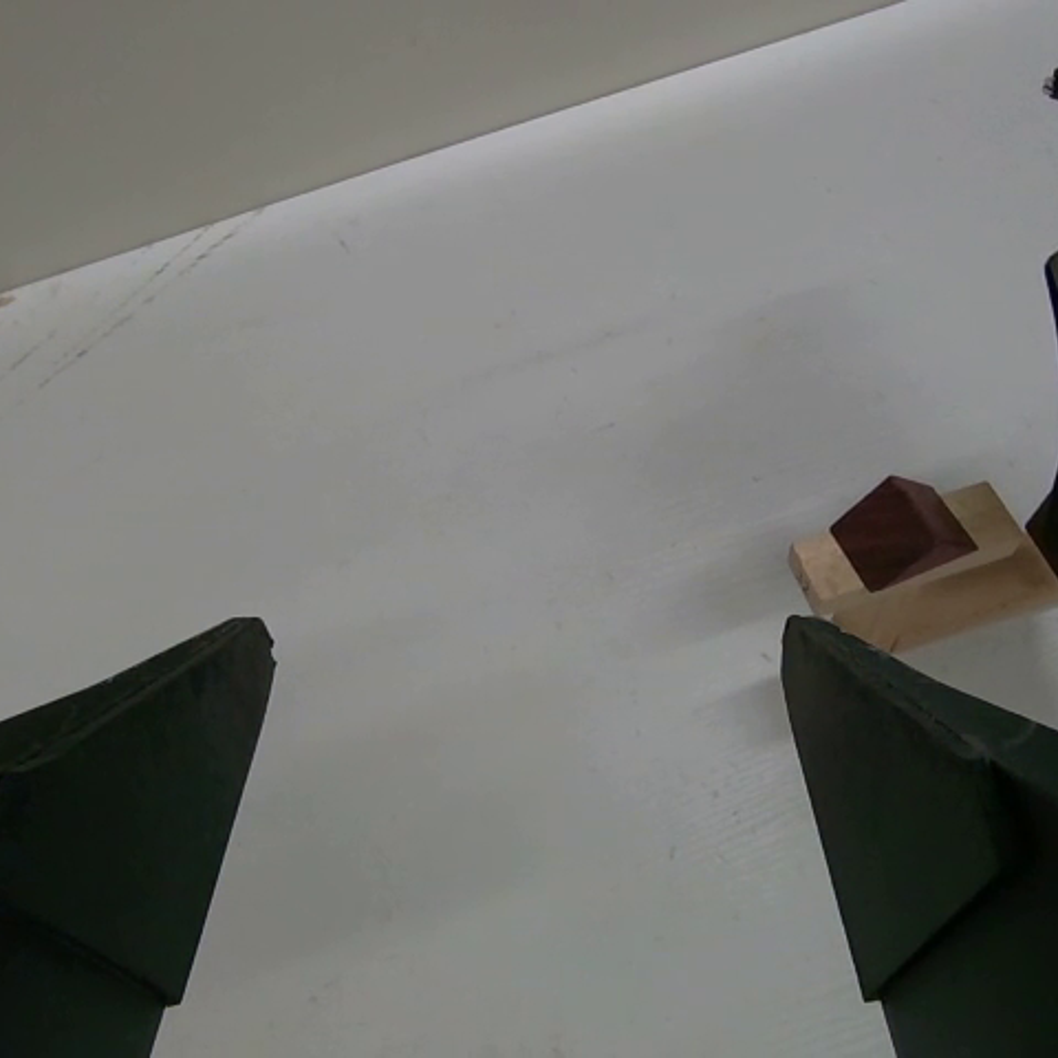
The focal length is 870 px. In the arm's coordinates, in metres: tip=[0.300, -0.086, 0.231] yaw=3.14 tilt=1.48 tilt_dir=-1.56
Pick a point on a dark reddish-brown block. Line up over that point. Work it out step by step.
Dark reddish-brown block: at (902, 530)
Where the gripper would land: (616, 897)
Offset right in the picture ≈ 0.108 m
Offset up in the picture ≈ 0.091 m
Picture right, in the arm's axes = (cos(yaw), sin(yaw)) = (cos(3.14), sin(3.14)) = (-1.000, 0.002)
Picture up, in the arm's axes = (-sin(yaw), cos(yaw)) = (-0.002, -1.000)
Move = offset right · picture right + offset up · picture up = 0.108 · (-1.000, 0.002) + 0.091 · (-0.002, -1.000) = (-0.108, -0.091) m
Target = tip + move = (0.300, -0.086) + (-0.108, -0.091) = (0.192, -0.177) m
Length of the move = √((-0.108)² + (-0.091)²) = 0.141 m
Lined up before the move (within 0.02 m)? 0.141 ≥ 0.02, so no
